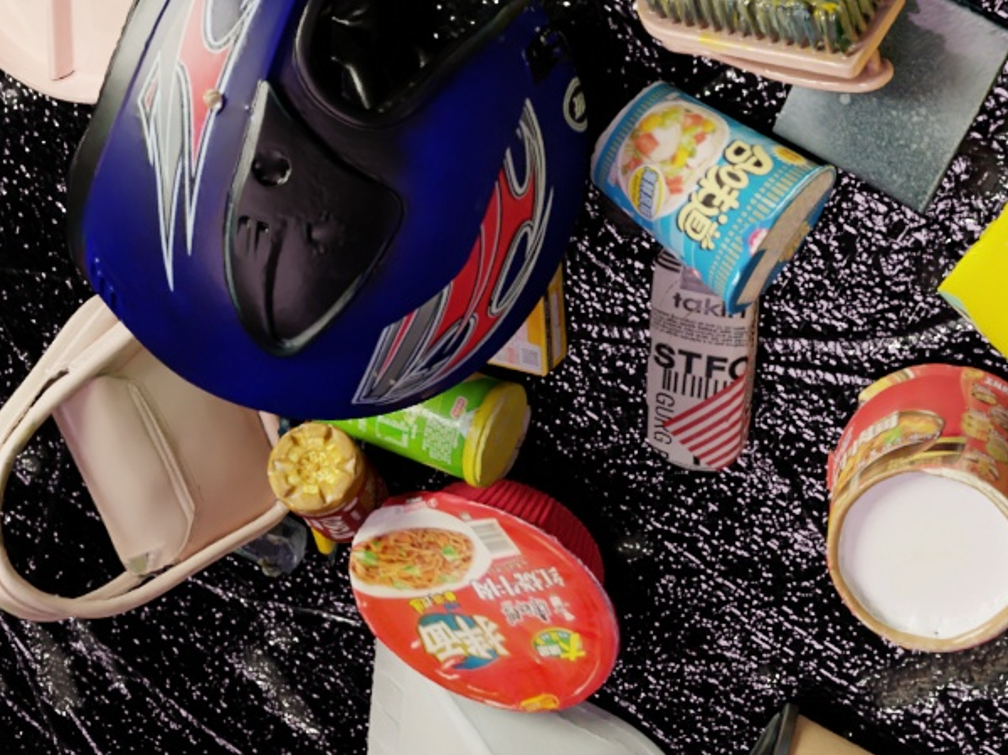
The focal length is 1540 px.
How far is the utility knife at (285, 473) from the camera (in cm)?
109.9
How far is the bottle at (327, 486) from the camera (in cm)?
103.3
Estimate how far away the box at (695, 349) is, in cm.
92.5
